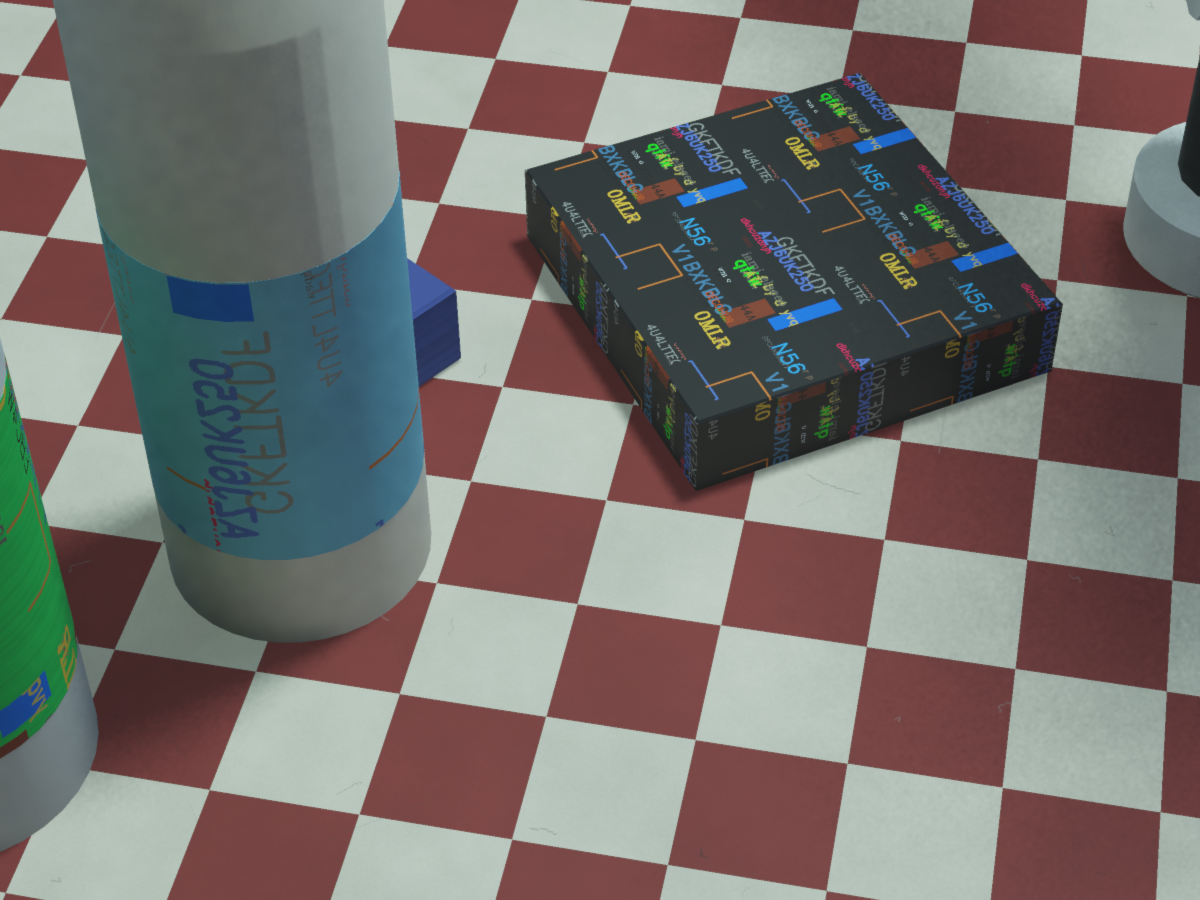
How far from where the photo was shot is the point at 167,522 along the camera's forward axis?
30.23 inches

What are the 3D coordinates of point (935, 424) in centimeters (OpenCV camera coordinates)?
(11.8, -0.9, 84.6)

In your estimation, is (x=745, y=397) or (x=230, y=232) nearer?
(x=230, y=232)

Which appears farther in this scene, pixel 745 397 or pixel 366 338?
pixel 745 397

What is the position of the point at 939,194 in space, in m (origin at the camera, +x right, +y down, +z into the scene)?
(0.124, -0.093, 0.882)

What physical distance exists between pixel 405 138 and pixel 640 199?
12.8cm

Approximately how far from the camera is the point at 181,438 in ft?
2.370

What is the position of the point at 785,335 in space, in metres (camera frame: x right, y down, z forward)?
(0.064, -0.039, 0.829)

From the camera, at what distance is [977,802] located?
0.732m

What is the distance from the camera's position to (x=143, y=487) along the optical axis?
829mm

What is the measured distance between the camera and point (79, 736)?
0.731 m

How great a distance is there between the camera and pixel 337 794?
73.7cm

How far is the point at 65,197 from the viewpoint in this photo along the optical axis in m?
0.939

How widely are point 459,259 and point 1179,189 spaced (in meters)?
0.268

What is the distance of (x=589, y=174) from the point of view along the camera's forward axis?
89.2 cm

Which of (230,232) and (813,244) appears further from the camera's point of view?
(813,244)

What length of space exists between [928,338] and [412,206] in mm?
221

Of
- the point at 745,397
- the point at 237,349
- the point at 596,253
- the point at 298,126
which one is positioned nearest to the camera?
the point at 298,126

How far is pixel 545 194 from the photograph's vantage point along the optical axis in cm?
88.4

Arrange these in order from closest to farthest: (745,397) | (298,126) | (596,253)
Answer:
(298,126)
(745,397)
(596,253)

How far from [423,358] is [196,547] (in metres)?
0.131

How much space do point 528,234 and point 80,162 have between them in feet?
0.608

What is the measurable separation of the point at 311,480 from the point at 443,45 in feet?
1.085
